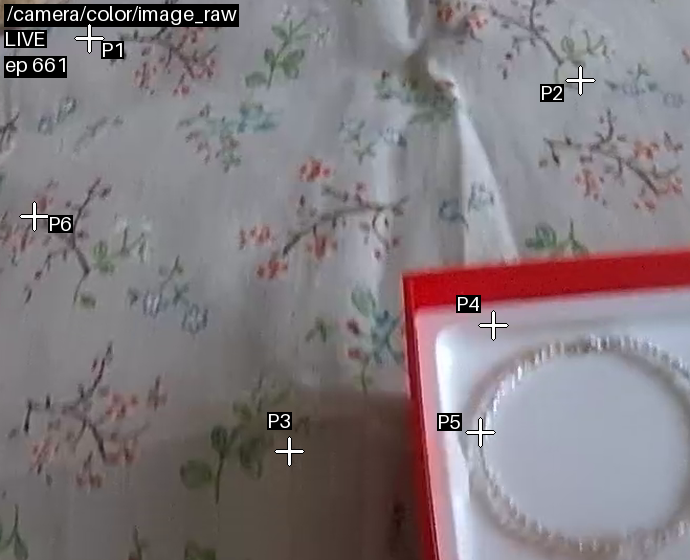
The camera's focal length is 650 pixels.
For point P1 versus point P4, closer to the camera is point P4.
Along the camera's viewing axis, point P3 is 218 mm out.
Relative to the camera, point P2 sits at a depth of 314 mm.
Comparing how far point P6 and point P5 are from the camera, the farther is point P6.
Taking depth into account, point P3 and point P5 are 62 mm apart.
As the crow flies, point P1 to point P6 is 110 mm.
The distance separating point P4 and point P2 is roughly 164 mm.
